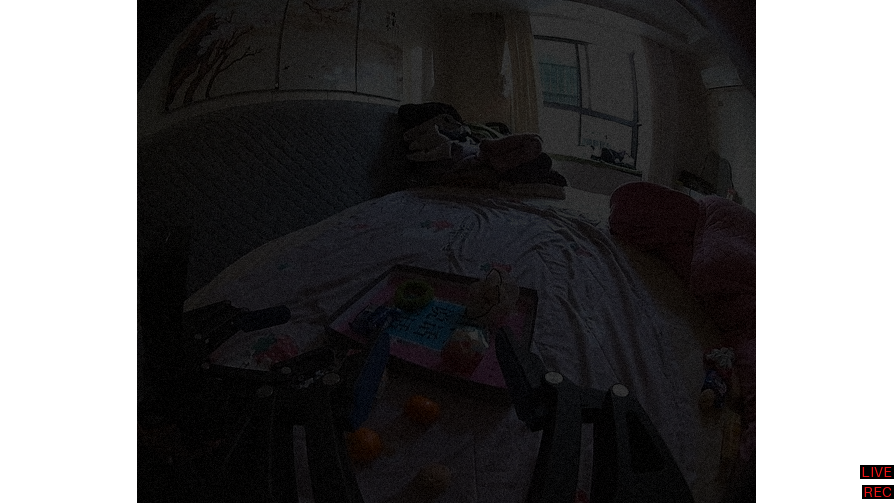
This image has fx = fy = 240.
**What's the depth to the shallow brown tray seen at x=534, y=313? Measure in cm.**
~37.1 cm

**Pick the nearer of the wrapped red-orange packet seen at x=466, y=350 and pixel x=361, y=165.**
The wrapped red-orange packet seen at x=466, y=350

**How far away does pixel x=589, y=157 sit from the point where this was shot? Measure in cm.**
~231.4 cm

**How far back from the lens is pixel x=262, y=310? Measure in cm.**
~17.3 cm

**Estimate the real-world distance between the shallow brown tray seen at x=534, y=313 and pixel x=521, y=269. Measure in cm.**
~18.0 cm

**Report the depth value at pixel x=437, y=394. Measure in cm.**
~26.7 cm

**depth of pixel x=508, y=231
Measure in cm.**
~70.6 cm

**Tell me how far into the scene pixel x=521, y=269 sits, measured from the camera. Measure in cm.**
~53.1 cm

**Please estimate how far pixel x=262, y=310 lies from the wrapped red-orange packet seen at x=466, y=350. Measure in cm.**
~22.9 cm

